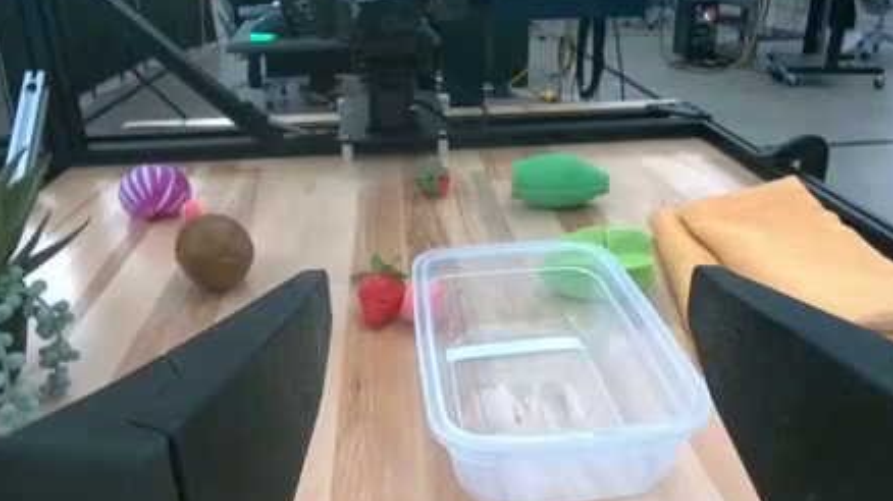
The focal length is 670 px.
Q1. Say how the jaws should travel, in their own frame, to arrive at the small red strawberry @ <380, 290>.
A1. 5.5 centimeters to the left; 15.8 centimeters down; 27.6 centimeters forward.

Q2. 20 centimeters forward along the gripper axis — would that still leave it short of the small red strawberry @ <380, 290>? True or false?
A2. True.

